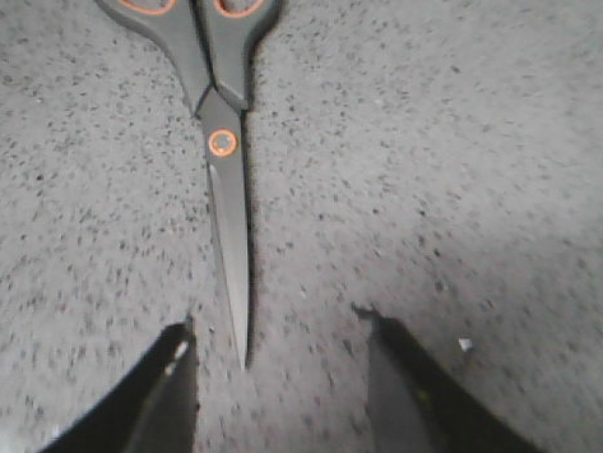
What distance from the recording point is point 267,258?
0.24 meters

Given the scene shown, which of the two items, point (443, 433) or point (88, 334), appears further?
point (88, 334)

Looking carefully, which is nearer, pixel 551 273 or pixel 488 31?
pixel 551 273

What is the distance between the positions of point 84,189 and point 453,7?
176 mm

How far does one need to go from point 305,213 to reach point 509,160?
8.6 cm

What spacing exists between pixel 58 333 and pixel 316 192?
10.9 cm

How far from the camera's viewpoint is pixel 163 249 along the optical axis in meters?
0.24

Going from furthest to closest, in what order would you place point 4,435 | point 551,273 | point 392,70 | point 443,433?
point 392,70 → point 551,273 → point 4,435 → point 443,433

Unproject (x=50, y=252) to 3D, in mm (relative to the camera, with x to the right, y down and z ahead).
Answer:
(-95, 10, 235)

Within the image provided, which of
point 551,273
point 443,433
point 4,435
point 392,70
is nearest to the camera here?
point 443,433

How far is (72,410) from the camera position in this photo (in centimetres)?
21.9

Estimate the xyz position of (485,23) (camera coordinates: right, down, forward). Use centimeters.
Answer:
(8.0, -8.9, 27.3)

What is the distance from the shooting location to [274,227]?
0.24 meters

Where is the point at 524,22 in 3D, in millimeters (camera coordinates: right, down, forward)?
(98, -90, 275)

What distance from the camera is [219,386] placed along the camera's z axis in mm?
224

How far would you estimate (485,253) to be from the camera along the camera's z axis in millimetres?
242

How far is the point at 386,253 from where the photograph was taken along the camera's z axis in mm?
240

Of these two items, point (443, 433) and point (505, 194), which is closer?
point (443, 433)

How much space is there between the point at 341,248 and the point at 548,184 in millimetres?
87

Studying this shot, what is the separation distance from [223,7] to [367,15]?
0.207 feet

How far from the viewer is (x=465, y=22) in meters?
0.27

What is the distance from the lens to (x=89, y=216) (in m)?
0.24

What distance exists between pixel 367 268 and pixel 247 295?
1.83 inches
